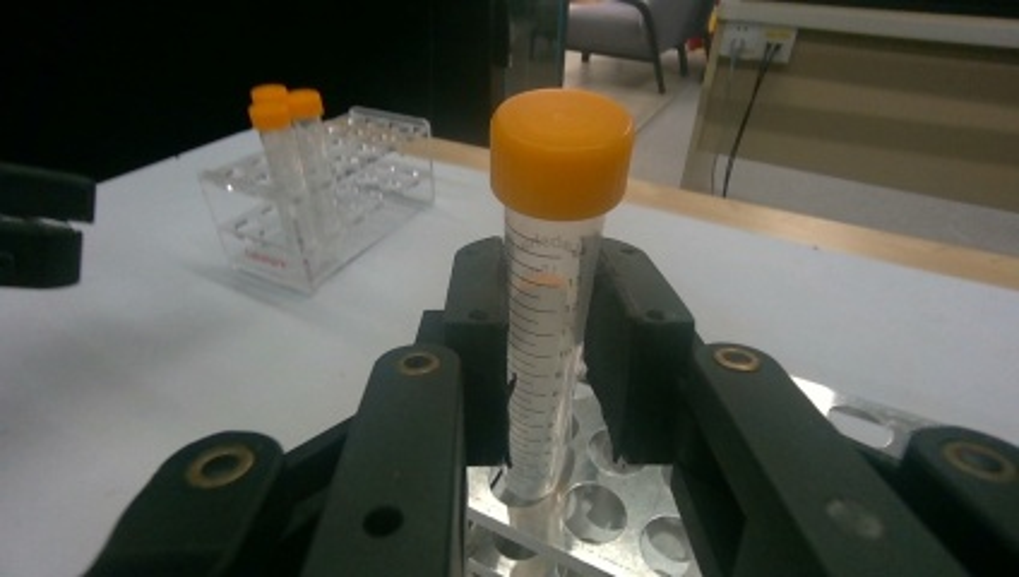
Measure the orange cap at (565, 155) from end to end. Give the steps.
Actual size ≈ 1.7 cm
Opposite edges: (491, 155), (628, 155)
Apparent size = 628 − 491 = 137 px
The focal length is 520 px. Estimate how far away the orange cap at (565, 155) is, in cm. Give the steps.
Depth = focal length × actual size ÷ apparent size = 520 × 1.7 ÷ 137 = 6.5 cm
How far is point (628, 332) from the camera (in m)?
0.076
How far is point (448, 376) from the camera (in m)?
0.067
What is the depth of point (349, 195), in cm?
39.0
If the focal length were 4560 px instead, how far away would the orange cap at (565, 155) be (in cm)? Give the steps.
Depth = focal length × actual size ÷ apparent size = 4560 × 1.7 ÷ 137 = 56.6 cm
